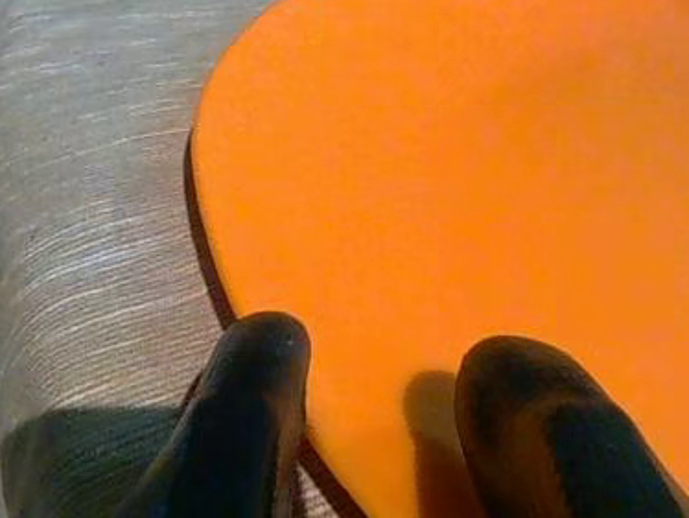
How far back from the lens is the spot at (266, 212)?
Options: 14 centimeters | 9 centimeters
14 centimeters
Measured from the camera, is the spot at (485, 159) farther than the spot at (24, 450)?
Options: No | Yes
Yes
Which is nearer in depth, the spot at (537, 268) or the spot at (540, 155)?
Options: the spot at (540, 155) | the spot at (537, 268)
the spot at (537, 268)
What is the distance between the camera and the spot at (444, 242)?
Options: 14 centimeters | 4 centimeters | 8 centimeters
14 centimeters
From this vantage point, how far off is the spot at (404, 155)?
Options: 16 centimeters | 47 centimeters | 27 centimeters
16 centimeters
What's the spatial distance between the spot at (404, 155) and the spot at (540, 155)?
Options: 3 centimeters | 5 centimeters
3 centimeters
